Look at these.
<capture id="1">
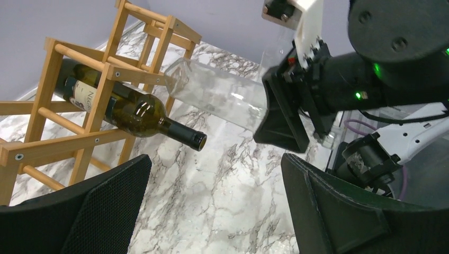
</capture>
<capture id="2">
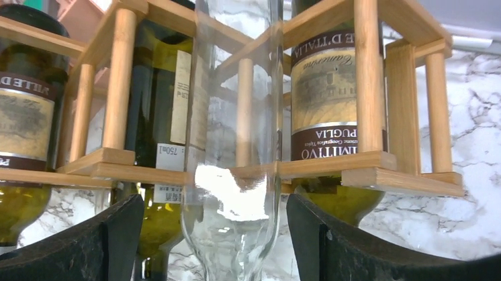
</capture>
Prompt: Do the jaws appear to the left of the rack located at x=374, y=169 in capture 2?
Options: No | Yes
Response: Yes

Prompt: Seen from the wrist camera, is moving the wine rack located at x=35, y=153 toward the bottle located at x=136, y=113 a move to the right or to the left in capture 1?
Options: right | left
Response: right

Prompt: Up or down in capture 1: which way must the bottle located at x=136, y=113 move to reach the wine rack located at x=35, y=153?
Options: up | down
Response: down

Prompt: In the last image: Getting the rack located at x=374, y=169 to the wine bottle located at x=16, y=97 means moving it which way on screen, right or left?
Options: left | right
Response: left

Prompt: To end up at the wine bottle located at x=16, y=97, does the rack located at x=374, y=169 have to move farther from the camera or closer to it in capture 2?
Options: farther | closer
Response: farther

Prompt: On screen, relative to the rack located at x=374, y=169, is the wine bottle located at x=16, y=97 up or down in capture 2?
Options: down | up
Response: up

